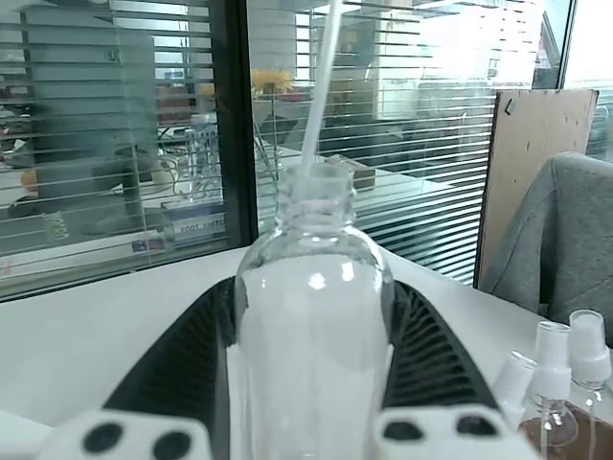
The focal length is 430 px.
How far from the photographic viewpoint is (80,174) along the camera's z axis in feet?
2.35

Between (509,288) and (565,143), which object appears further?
(565,143)

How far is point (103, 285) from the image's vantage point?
638 millimetres

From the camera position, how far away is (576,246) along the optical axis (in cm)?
51.9

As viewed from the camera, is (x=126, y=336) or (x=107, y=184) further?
(x=107, y=184)

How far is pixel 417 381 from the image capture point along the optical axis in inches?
3.61

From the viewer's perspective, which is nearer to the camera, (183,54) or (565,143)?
(183,54)

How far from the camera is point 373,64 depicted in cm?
93.9

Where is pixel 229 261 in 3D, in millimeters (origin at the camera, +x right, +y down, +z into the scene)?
(-145, 52, 725)

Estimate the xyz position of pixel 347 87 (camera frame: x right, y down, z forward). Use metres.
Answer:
(0.068, -0.307, 0.929)

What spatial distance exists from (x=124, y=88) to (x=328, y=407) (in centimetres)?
73.5

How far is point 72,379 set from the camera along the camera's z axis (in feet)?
1.45

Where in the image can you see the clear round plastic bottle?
[308, 316]

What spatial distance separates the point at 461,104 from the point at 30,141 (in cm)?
93.2

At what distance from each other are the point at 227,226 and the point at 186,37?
0.34m

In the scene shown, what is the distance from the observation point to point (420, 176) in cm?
110.5

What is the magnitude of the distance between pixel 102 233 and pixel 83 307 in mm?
213

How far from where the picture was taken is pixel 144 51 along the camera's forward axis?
72.1 centimetres
